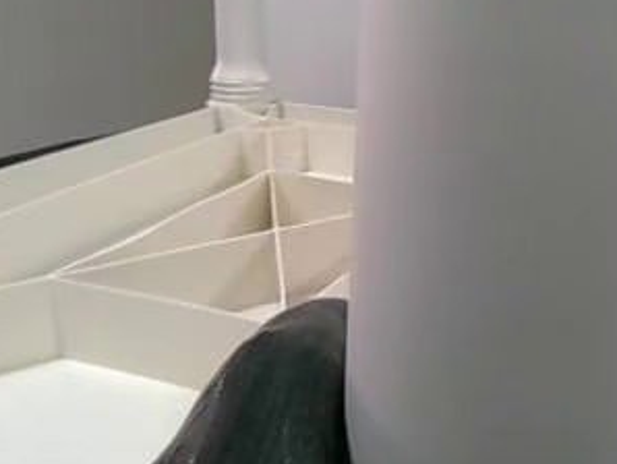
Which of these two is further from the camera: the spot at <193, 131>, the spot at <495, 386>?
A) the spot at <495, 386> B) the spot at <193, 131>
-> B) the spot at <193, 131>
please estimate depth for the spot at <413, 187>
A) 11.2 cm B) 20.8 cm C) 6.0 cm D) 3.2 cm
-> C) 6.0 cm
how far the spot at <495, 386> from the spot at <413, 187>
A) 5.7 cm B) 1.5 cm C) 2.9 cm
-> B) 1.5 cm
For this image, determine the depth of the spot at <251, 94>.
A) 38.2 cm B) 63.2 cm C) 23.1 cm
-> B) 63.2 cm
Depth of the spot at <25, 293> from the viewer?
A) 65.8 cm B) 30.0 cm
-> B) 30.0 cm
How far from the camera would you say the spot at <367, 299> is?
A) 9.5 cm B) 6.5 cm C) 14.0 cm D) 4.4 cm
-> B) 6.5 cm
